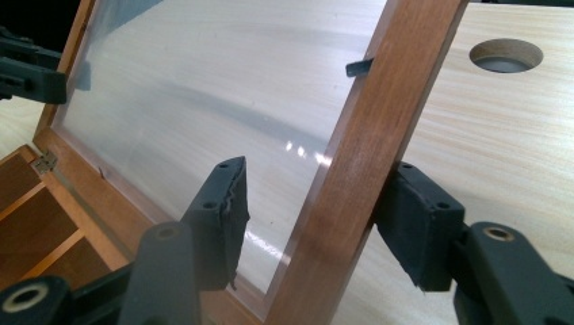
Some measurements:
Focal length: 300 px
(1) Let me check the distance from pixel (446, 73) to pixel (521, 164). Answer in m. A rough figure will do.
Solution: 0.10 m
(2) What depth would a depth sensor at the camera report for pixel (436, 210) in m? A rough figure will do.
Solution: 0.07 m
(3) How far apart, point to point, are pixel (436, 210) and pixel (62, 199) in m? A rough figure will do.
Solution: 0.20 m
